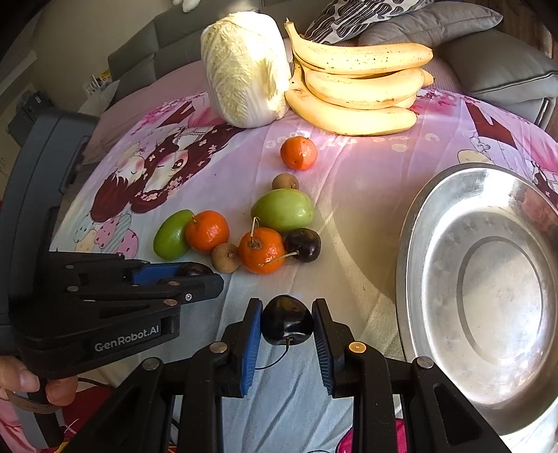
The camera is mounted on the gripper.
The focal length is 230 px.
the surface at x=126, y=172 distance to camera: 347 millimetres
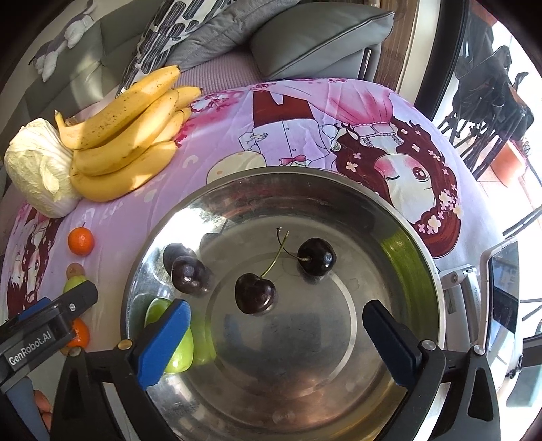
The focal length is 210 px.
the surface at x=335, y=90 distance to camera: 270 millimetres
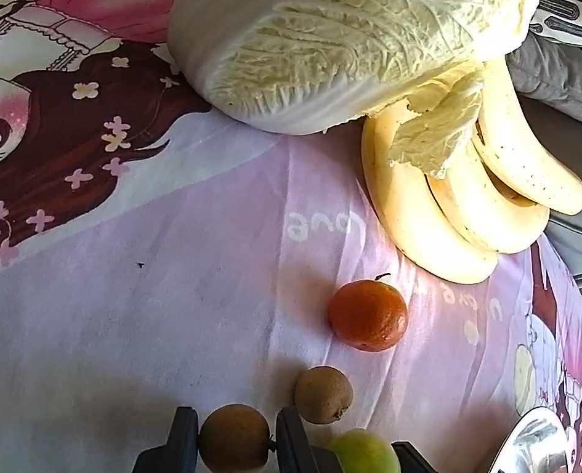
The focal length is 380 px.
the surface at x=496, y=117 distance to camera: 172 millimetres
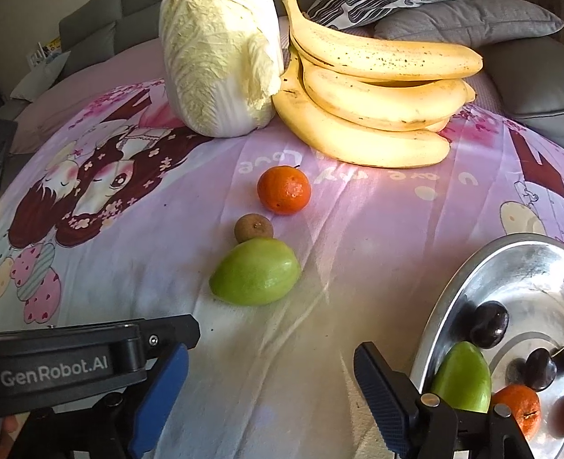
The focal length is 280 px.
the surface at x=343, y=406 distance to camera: 121 millimetres
